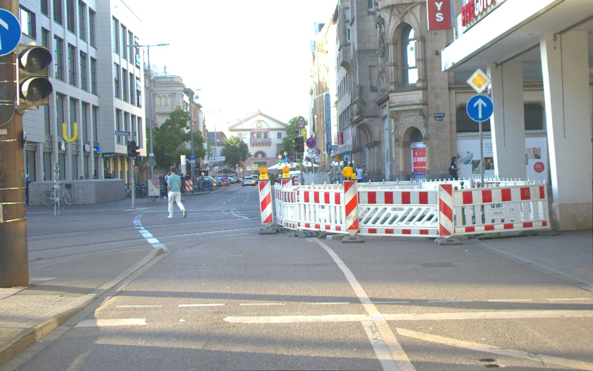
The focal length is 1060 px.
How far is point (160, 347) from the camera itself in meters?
9.06

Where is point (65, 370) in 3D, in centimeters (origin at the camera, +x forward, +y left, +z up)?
(801, 173, -142)

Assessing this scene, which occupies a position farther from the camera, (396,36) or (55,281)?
(396,36)

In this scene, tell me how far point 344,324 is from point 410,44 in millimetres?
43399

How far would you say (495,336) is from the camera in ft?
31.3

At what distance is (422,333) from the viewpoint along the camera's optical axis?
971 cm

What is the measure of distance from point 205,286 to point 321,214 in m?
9.83

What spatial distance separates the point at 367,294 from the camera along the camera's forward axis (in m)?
12.7

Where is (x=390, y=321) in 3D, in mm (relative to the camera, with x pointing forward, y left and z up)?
(10358, -942, -1358)

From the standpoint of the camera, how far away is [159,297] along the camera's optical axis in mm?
12639

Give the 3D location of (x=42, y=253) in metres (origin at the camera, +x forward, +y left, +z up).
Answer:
(21.18, 5.05, -1.42)

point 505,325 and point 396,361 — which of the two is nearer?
point 396,361

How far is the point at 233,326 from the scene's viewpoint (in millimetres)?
10176

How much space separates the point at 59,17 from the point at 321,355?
73.7 meters

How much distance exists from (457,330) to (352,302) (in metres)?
2.41

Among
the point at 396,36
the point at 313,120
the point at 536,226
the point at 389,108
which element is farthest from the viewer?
the point at 389,108

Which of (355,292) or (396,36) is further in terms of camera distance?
(396,36)

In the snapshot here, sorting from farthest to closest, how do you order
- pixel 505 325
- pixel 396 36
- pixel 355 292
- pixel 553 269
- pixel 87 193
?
pixel 87 193, pixel 396 36, pixel 553 269, pixel 355 292, pixel 505 325

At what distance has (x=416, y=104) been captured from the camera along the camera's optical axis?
5169 centimetres

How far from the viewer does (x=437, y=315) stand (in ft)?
35.6

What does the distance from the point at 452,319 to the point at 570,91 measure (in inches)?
490

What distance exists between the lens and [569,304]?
11655 millimetres

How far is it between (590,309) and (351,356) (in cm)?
368
